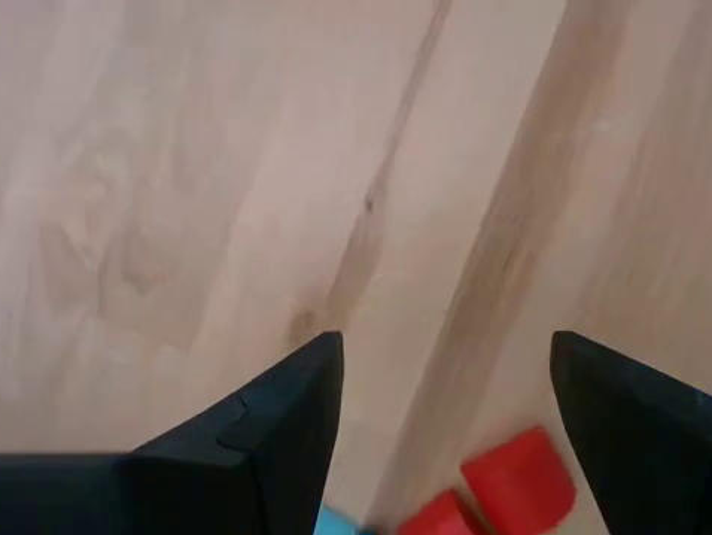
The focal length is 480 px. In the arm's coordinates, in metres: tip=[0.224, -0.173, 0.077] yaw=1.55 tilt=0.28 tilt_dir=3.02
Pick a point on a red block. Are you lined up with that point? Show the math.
Red block: at (519, 477)
Where the gripper would land: (418, 305)
Gap right in the image ≈ 0.037 m
Gap up in the image ≈ -0.064 m
Image right, in the arm's axes = (cos(yaw), sin(yaw)) = (cos(1.55), sin(1.55)) = (0.021, 1.000)
Image up, in the arm's axes = (-sin(yaw), cos(yaw)) = (-1.000, 0.021)
Move = gap right × image right + gap up × image up = 0.037 × (0.021, 1.000) + (-0.064) × (-1.000, 0.021) = (0.065, 0.036) m
Goal = tip + move = (0.224, -0.173) + (0.065, 0.036) = (0.289, -0.137) m
Distance to move = √(0.065² + 0.036²) = 0.074 m
Lined up (within 0.02 m)? 0.074 ≥ 0.02, so no
